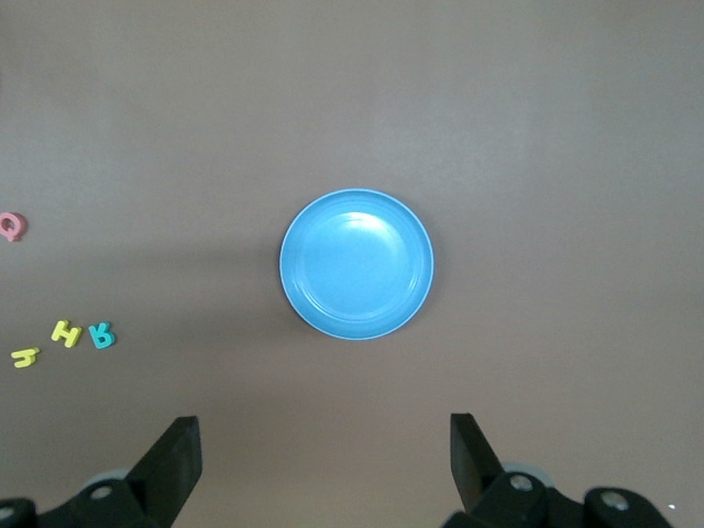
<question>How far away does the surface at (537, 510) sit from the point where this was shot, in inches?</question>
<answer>3.7 in</answer>
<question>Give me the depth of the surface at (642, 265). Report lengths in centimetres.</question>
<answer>56.1 cm</answer>
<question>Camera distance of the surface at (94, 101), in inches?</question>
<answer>21.4 in</answer>
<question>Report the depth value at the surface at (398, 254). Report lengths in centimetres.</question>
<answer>56.1 cm</answer>
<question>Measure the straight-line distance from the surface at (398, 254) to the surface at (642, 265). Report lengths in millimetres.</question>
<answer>326 mm</answer>
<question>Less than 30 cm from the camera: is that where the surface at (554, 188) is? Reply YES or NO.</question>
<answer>NO</answer>
